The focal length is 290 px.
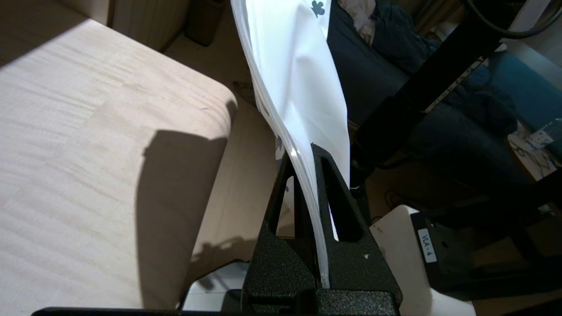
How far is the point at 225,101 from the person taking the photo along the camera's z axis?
0.386 metres

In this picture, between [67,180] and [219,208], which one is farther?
[219,208]

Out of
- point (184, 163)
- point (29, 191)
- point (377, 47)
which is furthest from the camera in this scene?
point (377, 47)

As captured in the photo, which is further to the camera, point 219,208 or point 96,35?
point 219,208

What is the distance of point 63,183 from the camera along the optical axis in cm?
21.4

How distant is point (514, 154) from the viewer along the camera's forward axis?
1.003 m

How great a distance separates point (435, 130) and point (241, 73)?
1.209 metres

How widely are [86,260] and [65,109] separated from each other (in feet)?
0.481

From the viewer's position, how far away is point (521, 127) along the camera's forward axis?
1.944 metres

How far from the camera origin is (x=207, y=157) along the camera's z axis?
31.1cm

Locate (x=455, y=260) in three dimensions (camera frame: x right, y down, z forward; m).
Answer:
(0.182, 0.105, 0.297)

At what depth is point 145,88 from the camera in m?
0.325

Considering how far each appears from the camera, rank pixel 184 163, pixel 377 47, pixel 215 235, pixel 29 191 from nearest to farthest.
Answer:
pixel 29 191
pixel 184 163
pixel 215 235
pixel 377 47

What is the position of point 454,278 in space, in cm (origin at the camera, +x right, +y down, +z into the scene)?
(17.1, 11.7, 28.1)

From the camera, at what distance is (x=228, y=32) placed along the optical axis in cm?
214.1

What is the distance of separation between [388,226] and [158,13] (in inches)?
52.96

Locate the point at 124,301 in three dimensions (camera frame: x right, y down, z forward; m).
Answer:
(-0.105, 0.093, 0.186)

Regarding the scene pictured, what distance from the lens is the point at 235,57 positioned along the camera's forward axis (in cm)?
196.9

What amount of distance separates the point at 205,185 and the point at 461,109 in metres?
1.886

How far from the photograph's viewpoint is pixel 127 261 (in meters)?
0.203

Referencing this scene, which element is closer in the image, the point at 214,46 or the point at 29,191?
the point at 29,191

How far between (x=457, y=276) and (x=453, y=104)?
5.709ft

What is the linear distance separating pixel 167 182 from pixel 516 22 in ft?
1.598
